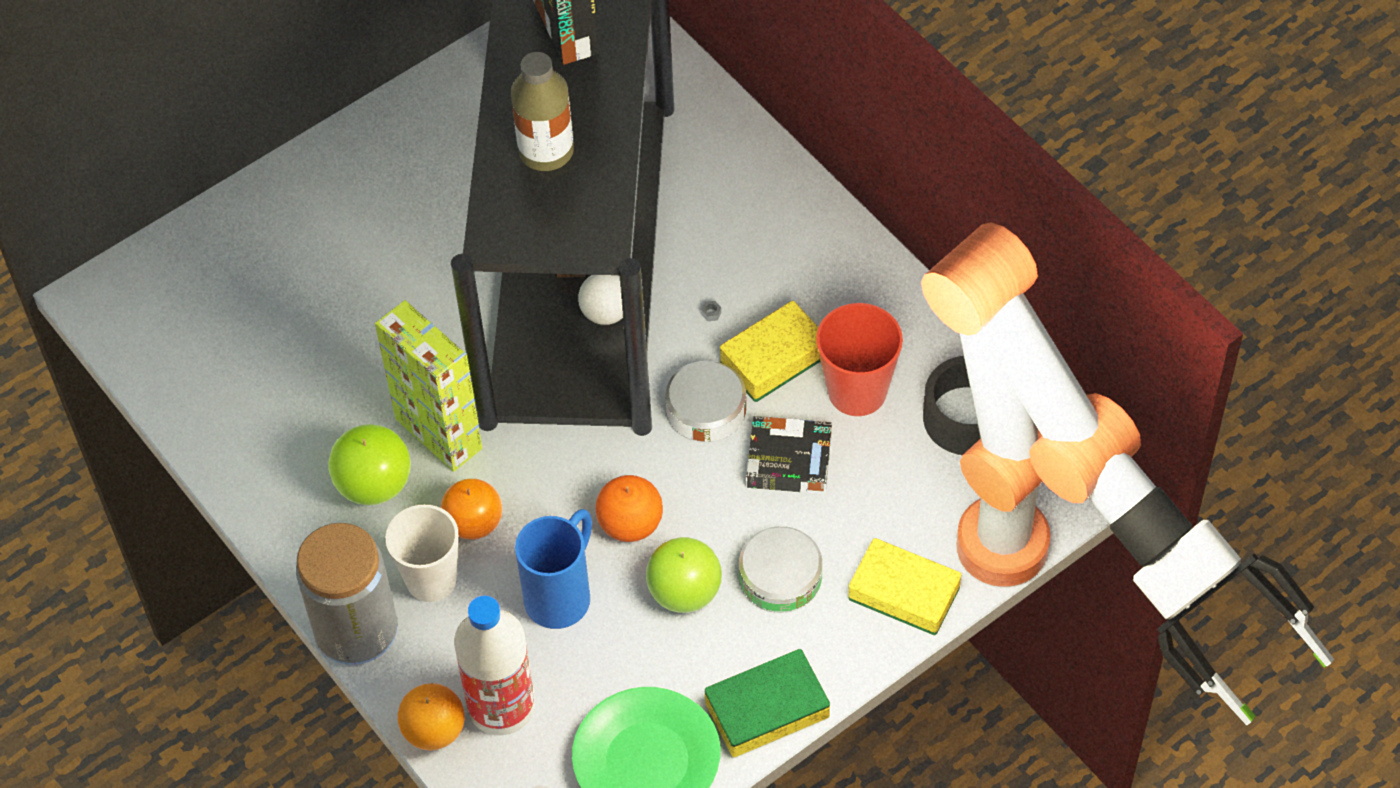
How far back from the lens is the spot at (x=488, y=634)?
2.67 meters

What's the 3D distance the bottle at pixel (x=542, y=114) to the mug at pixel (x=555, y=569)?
0.48 meters

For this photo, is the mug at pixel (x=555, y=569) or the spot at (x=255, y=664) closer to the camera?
the mug at pixel (x=555, y=569)

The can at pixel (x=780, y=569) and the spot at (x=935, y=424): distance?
0.24 meters

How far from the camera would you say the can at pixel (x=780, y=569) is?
2.86 meters

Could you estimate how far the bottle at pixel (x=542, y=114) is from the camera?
2.74 meters

